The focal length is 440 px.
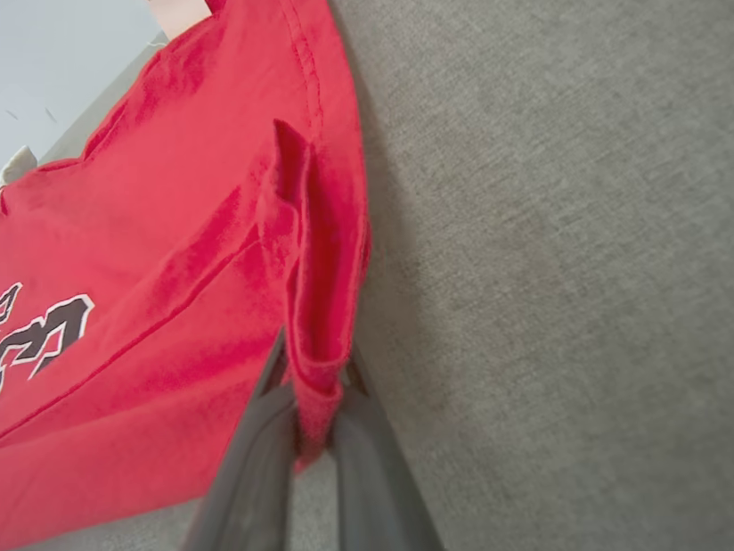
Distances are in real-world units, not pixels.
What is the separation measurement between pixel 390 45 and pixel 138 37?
0.489 meters

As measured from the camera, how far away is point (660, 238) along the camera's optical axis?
0.297 ft

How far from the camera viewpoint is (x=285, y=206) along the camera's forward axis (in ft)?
0.402

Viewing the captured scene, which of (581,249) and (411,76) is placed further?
(411,76)

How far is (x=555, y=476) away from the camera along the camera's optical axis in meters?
0.081

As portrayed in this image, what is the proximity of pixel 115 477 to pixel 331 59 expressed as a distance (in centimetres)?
15.8

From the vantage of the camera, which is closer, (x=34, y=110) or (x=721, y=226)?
(x=721, y=226)

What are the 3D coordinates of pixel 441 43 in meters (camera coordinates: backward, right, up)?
(-0.138, 0.022, 0.068)

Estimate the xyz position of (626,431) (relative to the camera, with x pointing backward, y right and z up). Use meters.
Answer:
(-0.078, 0.046, -0.028)

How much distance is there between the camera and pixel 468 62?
129mm

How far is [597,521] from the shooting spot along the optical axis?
0.248ft

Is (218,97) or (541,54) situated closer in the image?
(541,54)

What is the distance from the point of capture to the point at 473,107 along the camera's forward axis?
12.2 centimetres

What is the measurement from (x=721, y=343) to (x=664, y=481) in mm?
25

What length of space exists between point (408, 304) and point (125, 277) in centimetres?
12.5

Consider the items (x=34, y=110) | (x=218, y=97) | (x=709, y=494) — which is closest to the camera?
(x=709, y=494)

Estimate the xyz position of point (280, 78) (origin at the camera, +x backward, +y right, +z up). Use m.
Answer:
(-0.164, -0.032, 0.071)

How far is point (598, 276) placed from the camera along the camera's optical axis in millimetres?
93

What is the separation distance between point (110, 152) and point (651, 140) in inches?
9.65

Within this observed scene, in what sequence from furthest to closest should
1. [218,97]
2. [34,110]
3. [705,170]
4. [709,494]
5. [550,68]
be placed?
[34,110], [218,97], [550,68], [705,170], [709,494]

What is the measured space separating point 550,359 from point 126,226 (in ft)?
0.572

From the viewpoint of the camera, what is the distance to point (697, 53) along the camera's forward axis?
102 millimetres

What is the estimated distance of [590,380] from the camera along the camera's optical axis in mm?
85
